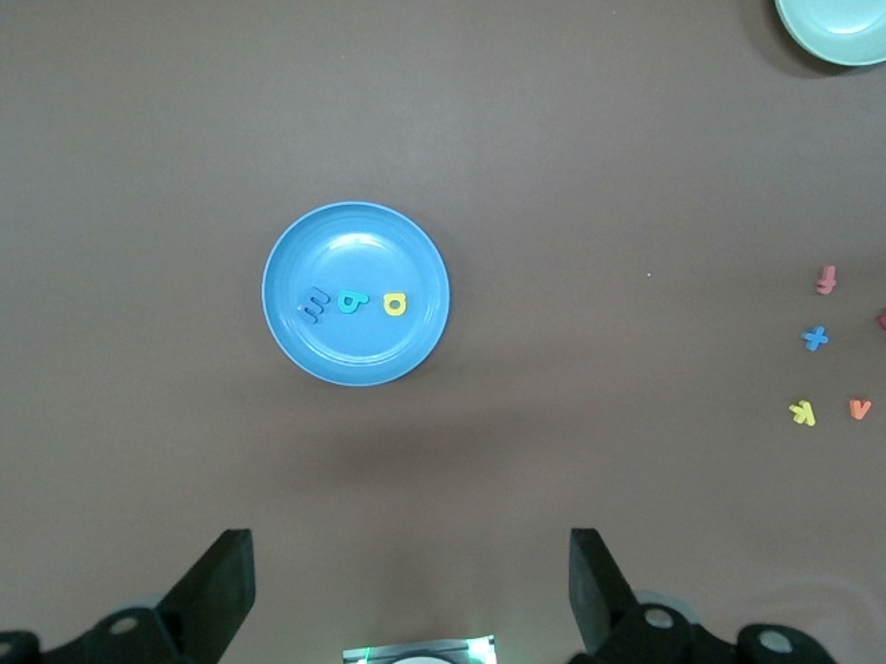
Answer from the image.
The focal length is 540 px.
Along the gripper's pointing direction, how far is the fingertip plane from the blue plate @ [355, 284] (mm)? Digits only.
432
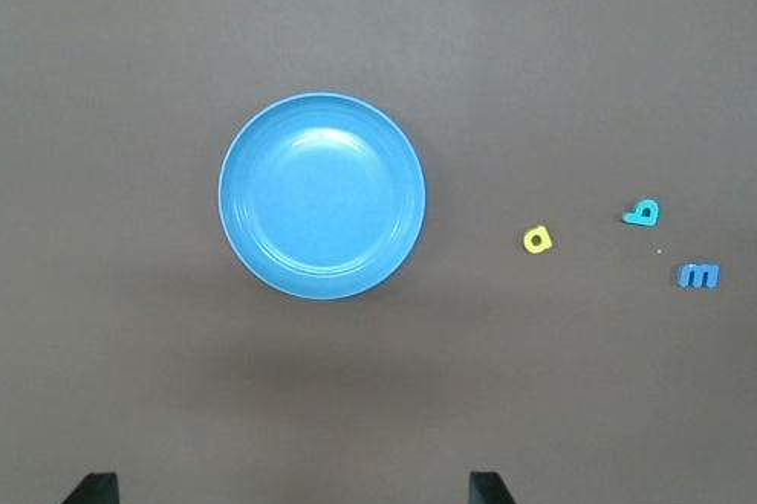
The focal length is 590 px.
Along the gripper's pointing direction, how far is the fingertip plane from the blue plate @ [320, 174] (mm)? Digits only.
429
